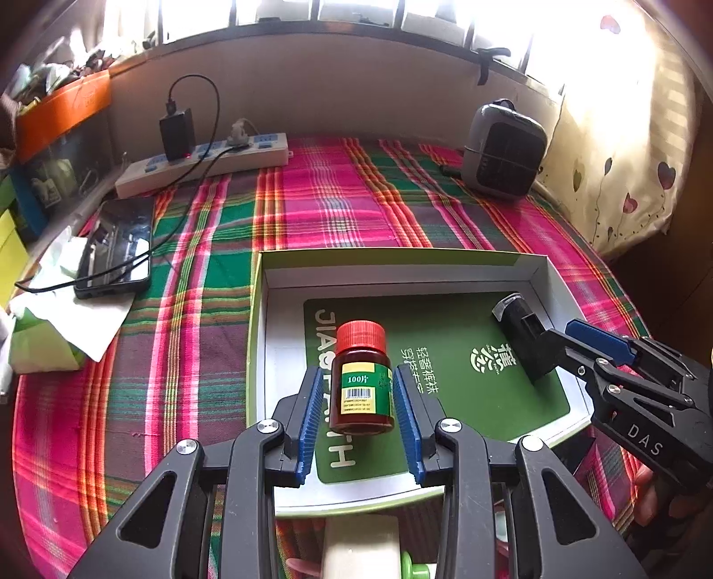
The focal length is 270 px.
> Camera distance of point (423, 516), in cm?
11.0 centimeters
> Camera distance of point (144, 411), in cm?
12.2 centimeters
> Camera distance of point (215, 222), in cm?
23.3 centimeters
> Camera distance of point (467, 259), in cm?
19.4 centimeters
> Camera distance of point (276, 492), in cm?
11.0 centimeters
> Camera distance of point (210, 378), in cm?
14.5 centimeters
